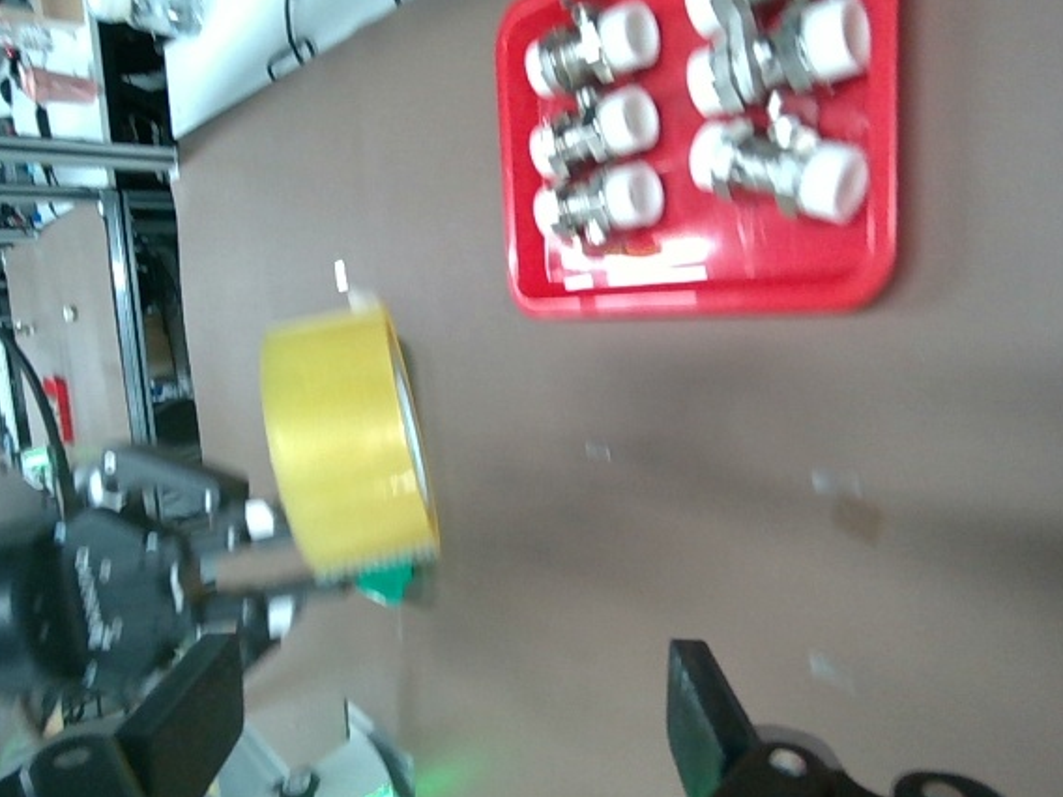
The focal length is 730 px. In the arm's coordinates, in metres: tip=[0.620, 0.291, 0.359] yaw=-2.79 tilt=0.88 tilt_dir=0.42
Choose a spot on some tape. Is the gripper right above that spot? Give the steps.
Tape: pixel (341, 423)
Going straight down, the gripper lands at: (995, 420)
Gap right in the image ≈ -0.098 m
Gap up in the image ≈ 0.034 m
Image right, in the arm's axes = (cos(yaw), sin(yaw)) = (cos(-2.79), sin(-2.79)) = (-0.939, -0.344)
Image up, in the arm's axes = (-sin(yaw), cos(yaw)) = (0.344, -0.939)
Move = gap right · image right + gap up · image up = -0.098 · (-0.939, -0.344) + 0.034 · (0.344, -0.939) = (0.104, 0.002) m
Target = tip + move = (0.620, 0.291) + (0.104, 0.002) = (0.724, 0.293) m
Distance to move = √(0.104² + 0.002²) = 0.104 m
Lined up (within 0.02 m)? 0.104 ≥ 0.02, so no
